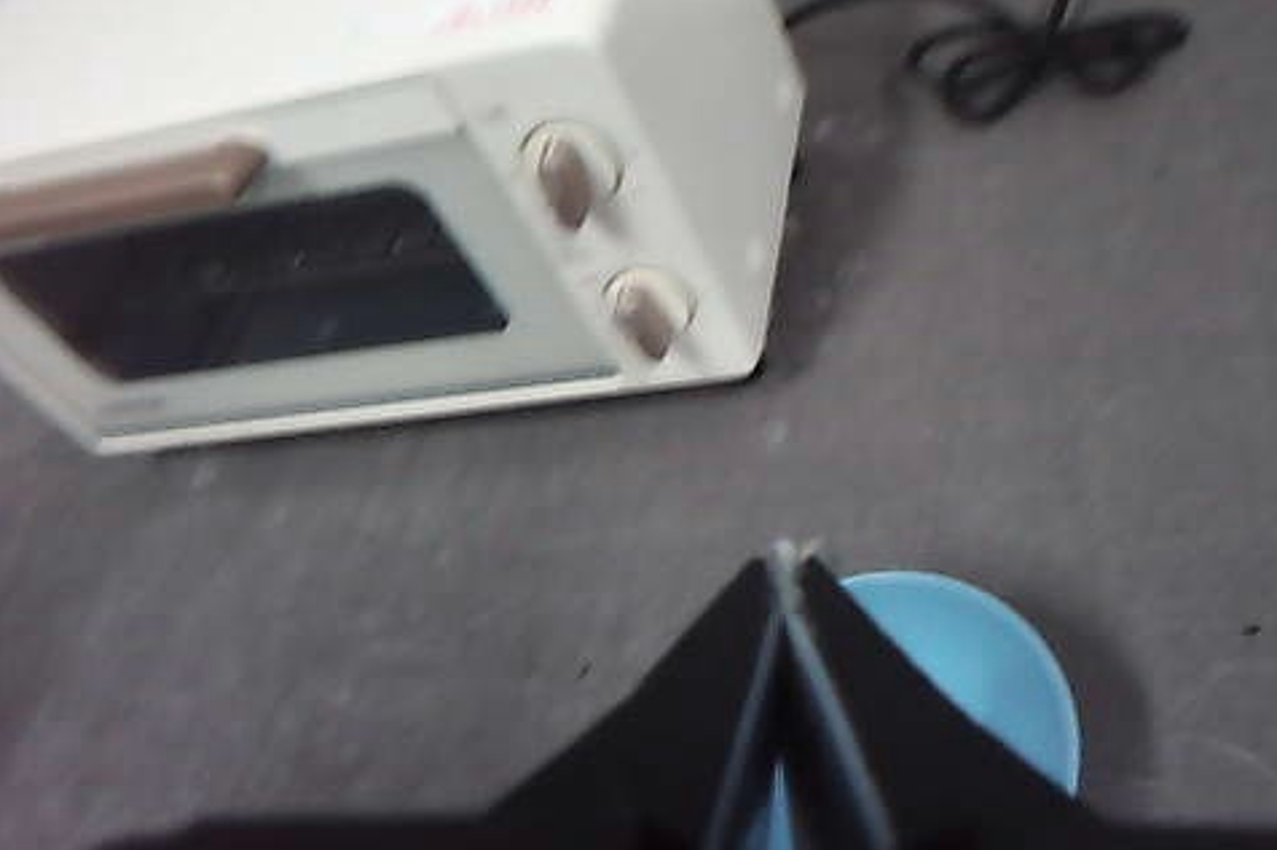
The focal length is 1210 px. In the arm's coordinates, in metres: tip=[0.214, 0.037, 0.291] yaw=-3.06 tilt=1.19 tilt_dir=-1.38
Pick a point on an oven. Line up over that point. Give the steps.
Oven: pixel (342, 146)
Going straight down, the gripper lands: below the picture
Offset right in the picture ≈ -0.198 m
Offset up in the picture ≈ 0.296 m
Picture right, in the arm's axes = (cos(yaw), sin(yaw)) = (cos(-3.06), sin(-3.06)) = (-0.997, -0.082)
Picture up, in the arm's axes = (-sin(yaw), cos(yaw)) = (0.082, -0.997)
Move = offset right × picture right + offset up × picture up = -0.198 × (-0.997, -0.082) + 0.296 × (0.082, -0.997) = (0.222, -0.279) m
Goal = tip + move = (0.214, 0.037) + (0.222, -0.279) = (0.436, -0.242) m
Length of the move = √(0.222² + (-0.279)²) = 0.357 m
Lined up already (within 0.02 m)? 0.357 ≥ 0.02, so no
